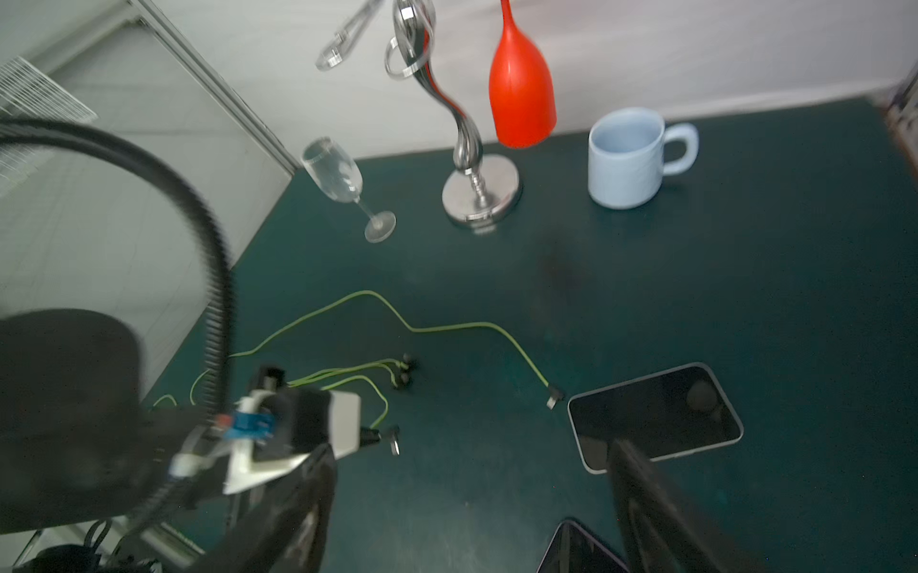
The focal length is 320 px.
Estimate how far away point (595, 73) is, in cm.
52.1
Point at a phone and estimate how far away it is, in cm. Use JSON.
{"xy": [671, 410], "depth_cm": 32.0}
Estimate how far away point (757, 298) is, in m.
0.342
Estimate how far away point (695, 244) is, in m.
0.395
